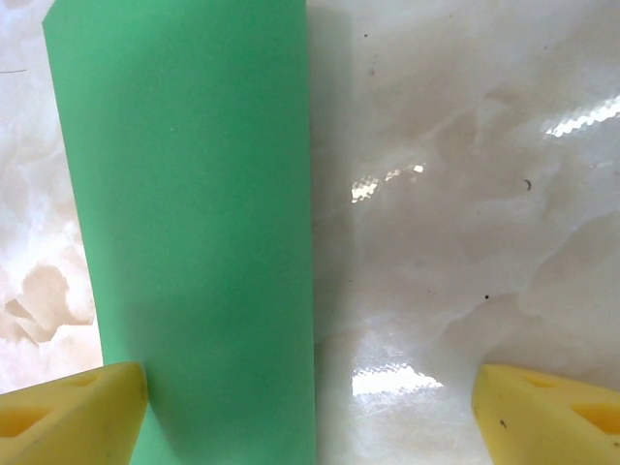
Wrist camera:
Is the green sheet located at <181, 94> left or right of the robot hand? Left.
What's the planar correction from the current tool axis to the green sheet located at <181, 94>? Left: 25 mm, up: 65 mm.
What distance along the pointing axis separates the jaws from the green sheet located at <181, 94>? About 7 mm.
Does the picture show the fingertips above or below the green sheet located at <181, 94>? Below.
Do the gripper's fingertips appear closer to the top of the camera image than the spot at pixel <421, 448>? Yes.
